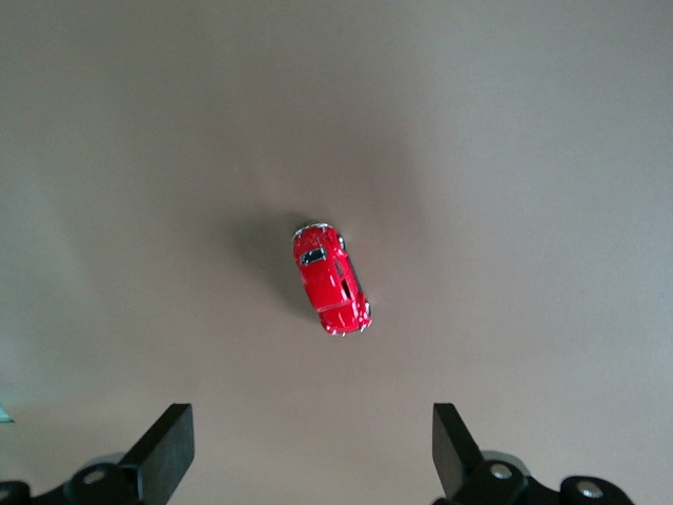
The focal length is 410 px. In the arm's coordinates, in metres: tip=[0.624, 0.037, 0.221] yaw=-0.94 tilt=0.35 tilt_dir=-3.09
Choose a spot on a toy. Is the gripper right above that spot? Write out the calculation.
Toy: at (331, 279)
Going straight down, the gripper lands at: (376, 234)
Offset right in the picture ≈ -0.034 m
Offset up in the picture ≈ -0.028 m
Picture right, in the arm's axes = (cos(yaw), sin(yaw)) = (cos(-0.94), sin(-0.94)) = (0.590, -0.808)
Picture up, in the arm's axes = (-sin(yaw), cos(yaw)) = (0.808, 0.590)
Move = offset right × picture right + offset up × picture up = -0.034 × (0.590, -0.808) + (-0.028) × (0.808, 0.590) = (-0.043, 0.011) m
Target = tip + move = (0.624, 0.037) + (-0.043, 0.011) = (0.581, 0.048) m
Length of the move = √((-0.043)² + 0.011²) = 0.044 m
Lined up (within 0.02 m)? 0.044 ≥ 0.02, so no
